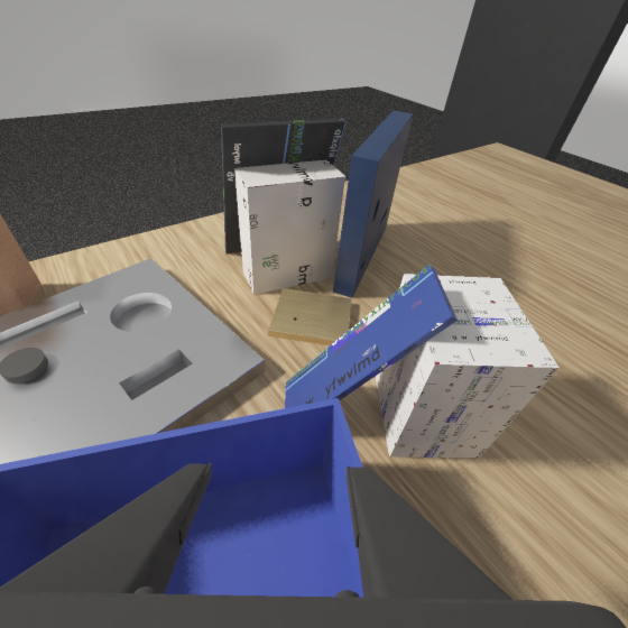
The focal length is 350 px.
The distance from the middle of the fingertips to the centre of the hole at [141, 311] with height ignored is 237 millimeters.
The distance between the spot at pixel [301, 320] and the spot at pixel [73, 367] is 193 millimeters.
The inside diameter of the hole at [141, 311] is 53 millimeters.
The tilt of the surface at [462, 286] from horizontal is 0 degrees.
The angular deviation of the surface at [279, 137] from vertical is 19 degrees.
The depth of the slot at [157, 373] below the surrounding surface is 16 millimeters.
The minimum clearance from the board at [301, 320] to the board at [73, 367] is 30 millimeters.
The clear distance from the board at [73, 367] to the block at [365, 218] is 126 millimeters.
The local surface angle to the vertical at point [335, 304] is 90 degrees.
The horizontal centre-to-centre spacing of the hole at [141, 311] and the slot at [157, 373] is 78 millimeters.
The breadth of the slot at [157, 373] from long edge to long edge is 21 millimeters.
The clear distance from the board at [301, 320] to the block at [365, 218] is 11 millimeters.
